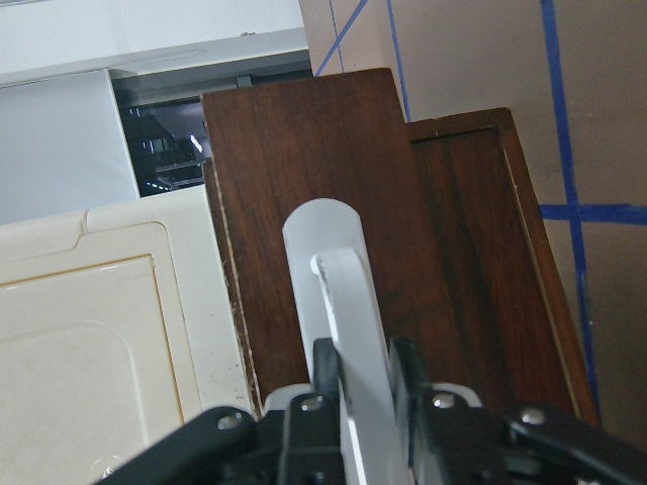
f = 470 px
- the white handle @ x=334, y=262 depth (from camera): 14.9 cm
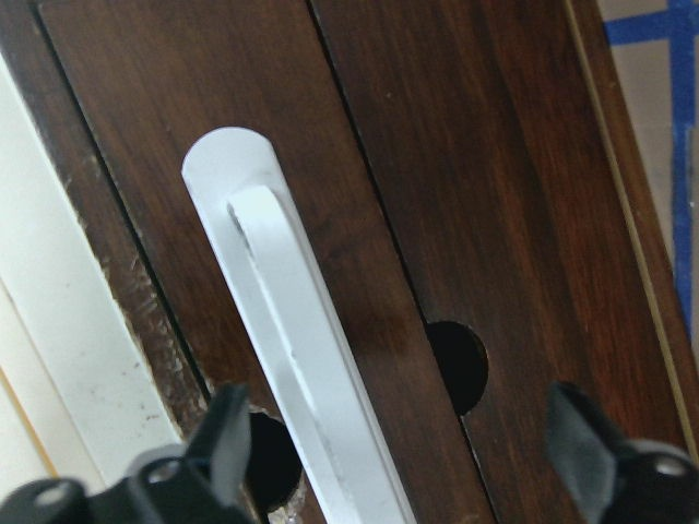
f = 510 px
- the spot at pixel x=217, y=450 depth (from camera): 10.8 cm
